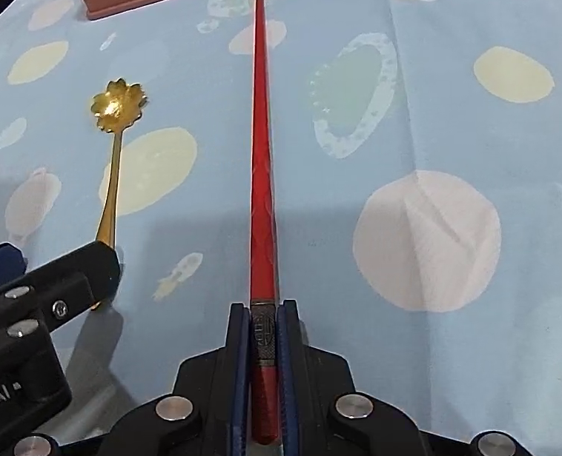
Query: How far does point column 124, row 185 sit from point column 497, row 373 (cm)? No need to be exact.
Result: 15 cm
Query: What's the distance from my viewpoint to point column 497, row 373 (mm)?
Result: 107 mm
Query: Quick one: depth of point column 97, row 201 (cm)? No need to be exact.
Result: 18 cm
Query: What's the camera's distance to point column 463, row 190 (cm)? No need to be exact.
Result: 14 cm
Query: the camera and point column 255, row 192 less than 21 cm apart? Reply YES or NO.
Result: YES
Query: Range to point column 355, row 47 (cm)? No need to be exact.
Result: 20 cm
